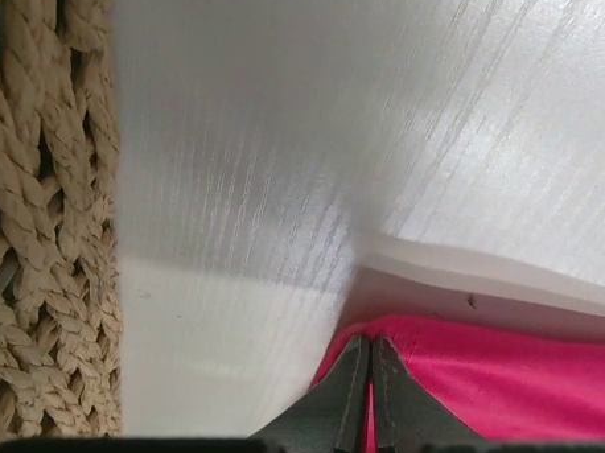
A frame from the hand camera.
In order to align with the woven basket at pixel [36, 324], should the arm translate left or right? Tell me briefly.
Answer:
It's left for the woven basket.
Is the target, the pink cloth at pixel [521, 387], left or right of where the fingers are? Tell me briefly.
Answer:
It's right for the pink cloth.
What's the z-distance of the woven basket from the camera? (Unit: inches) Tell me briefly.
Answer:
It's 4.3 in away.
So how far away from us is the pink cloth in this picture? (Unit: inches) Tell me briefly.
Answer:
Somewhere near 6.8 in.
